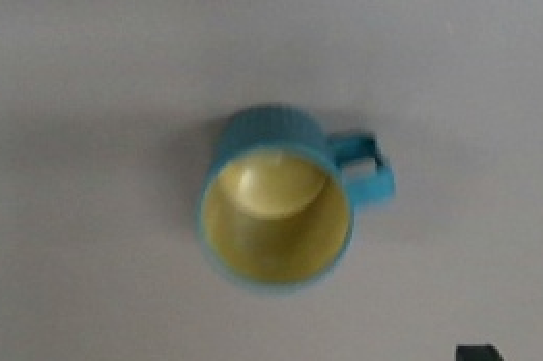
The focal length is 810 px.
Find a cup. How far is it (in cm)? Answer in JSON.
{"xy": [289, 185], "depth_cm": 50.6}
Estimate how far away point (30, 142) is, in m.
0.505
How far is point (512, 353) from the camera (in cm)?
53.2
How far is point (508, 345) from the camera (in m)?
0.531
